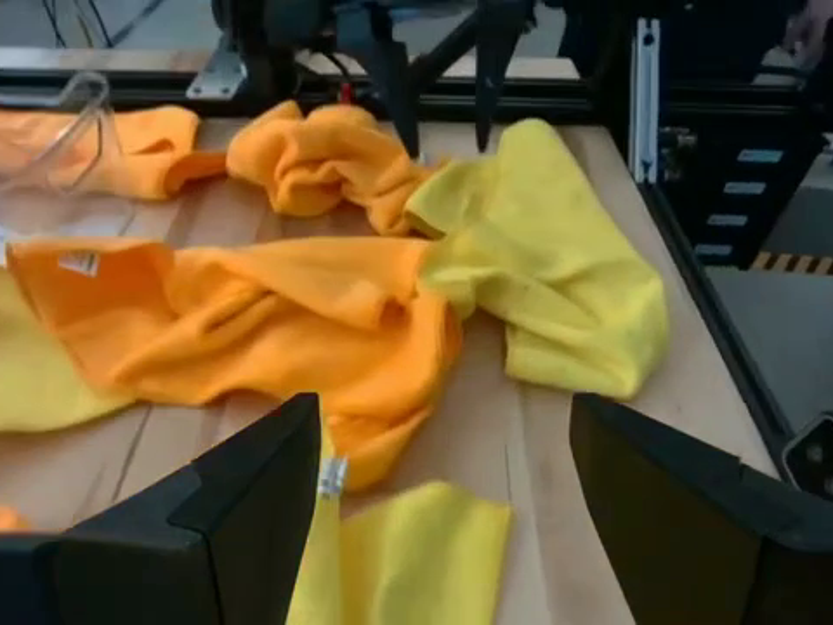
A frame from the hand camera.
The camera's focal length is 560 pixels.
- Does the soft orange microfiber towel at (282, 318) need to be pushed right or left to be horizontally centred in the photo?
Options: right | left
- right
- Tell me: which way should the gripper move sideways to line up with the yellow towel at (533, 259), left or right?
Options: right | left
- right
